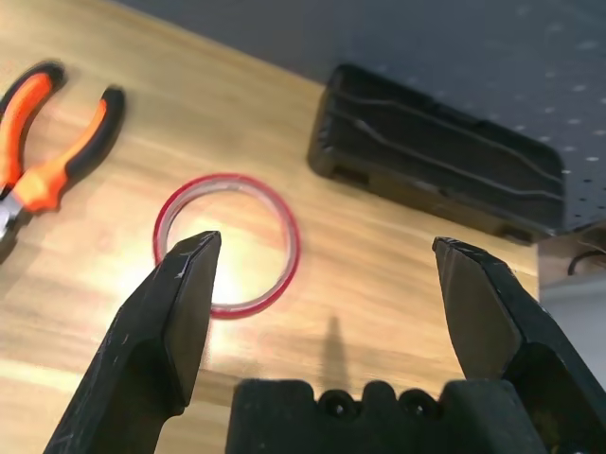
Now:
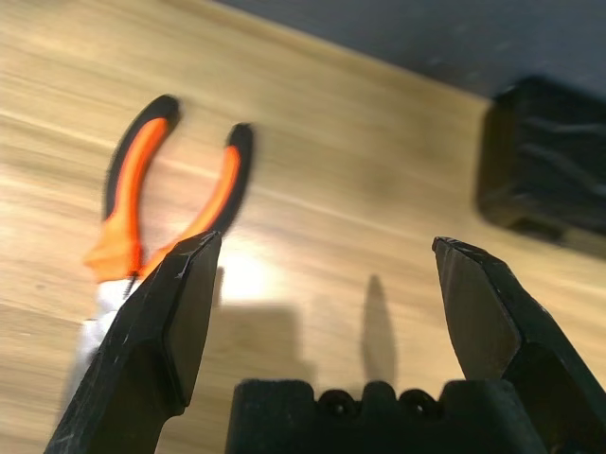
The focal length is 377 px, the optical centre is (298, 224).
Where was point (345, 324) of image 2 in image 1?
hidden
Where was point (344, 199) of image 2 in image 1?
[198, 148]
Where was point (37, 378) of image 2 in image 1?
out of view
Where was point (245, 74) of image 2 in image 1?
[125, 52]
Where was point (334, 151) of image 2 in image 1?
[194, 114]
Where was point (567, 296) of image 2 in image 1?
[375, 229]
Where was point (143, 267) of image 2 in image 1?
[20, 187]
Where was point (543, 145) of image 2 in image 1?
[344, 110]
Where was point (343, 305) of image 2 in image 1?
[189, 226]
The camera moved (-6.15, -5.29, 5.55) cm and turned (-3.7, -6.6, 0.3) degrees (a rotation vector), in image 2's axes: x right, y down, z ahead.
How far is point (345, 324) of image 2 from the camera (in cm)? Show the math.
Same point in image 1: hidden, so can't triangulate
Estimated depth ~ 17.7 cm
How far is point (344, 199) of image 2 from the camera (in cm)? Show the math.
Same point in image 1: (198, 148)
Lens distortion: small
Corrected for the turn = (198, 148) rotated by (3.7, 6.6, -0.3) degrees = (242, 125)
Shift in x = 242 - 344 = -102 px
Pixels from centre = 242 - 298 = -56 px
Depth = (focal length * move right - pixels from centre * move ahead) / shift = (377 * (-6.15) - (-56) * 5.55) / (-102) = (-2318.55 - (-310.8)) / (-102) = -2007.75 / (-102) = 19.7 cm
